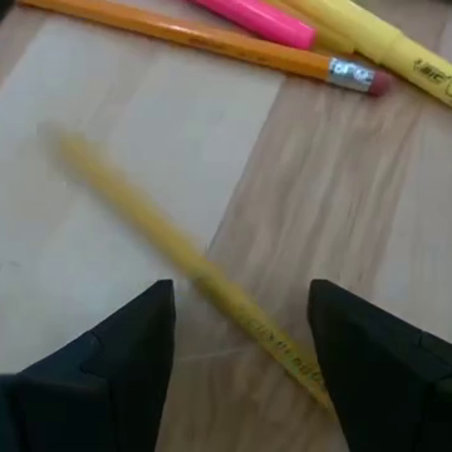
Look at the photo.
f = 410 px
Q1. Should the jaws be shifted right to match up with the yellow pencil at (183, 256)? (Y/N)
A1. N.

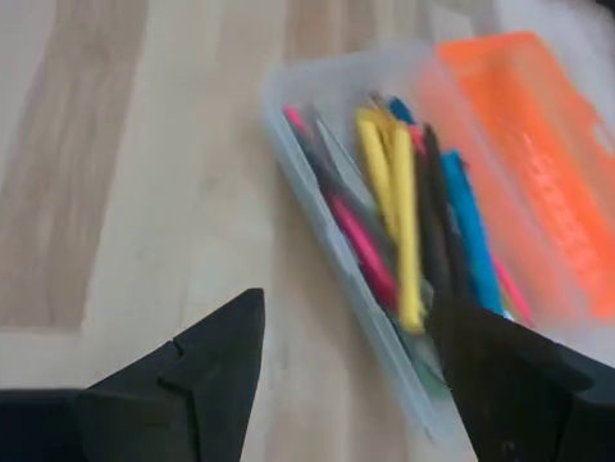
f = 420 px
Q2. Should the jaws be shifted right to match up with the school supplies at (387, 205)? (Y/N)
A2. Y.

